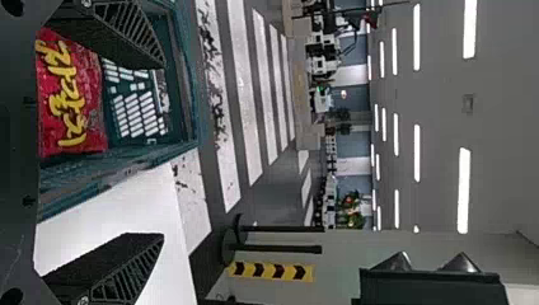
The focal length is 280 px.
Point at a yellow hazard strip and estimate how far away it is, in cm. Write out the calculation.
Position in the image: (298, 272)
Edge pixels: (228, 269), (313, 273)
Size in pixels = √((313 − 228)² + (273 − 269)²) = 85 px
Actual size ≈ 77.7 cm
Depth = focal length × actual size ÷ size in pixels = 280 × 77.7 ÷ 85 = 256.0 cm
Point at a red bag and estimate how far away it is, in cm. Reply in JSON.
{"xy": [71, 126], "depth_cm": 32.8}
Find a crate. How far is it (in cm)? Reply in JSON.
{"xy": [155, 128], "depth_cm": 42.1}
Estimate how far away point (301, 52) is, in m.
7.018
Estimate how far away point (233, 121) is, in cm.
287.5
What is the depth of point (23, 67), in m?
0.116
